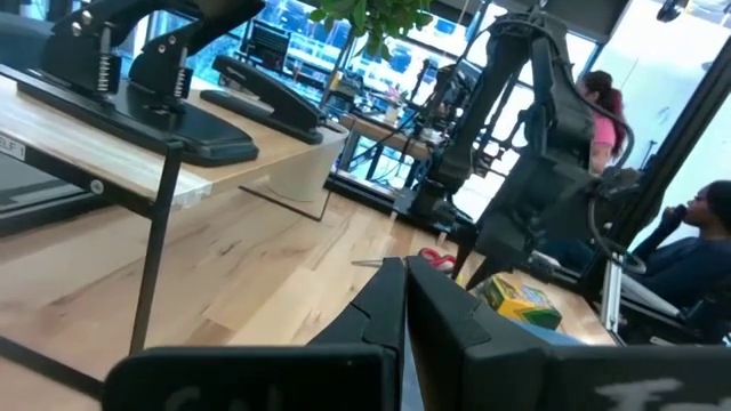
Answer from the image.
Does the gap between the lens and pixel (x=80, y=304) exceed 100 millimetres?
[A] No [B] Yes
B

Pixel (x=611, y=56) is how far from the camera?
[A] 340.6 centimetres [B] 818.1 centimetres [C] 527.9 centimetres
A

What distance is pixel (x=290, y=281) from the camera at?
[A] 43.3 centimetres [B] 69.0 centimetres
A

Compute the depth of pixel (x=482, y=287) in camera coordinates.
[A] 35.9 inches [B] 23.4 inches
B

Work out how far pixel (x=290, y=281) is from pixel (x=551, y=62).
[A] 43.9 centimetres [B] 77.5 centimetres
A

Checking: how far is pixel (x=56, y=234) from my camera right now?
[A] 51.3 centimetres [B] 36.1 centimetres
B

